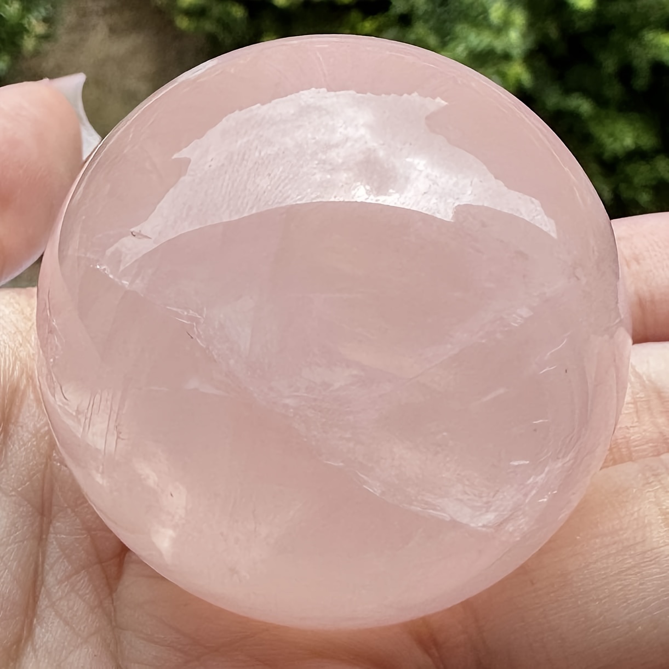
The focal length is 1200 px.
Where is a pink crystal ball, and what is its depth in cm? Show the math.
Location: (335, 333)
Endpoints: (206, 64), (463, 598)
Size in pixels = √((463 - 206)² + (598 - 64)²) = 593 px
Real size ≈ 6.0 cm
Depth = focal length · real size / size in pixels = 1200 · 6.0 / 593 = 12.1 cm
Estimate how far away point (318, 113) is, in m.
0.12
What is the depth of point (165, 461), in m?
0.12
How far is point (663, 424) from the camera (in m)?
0.17
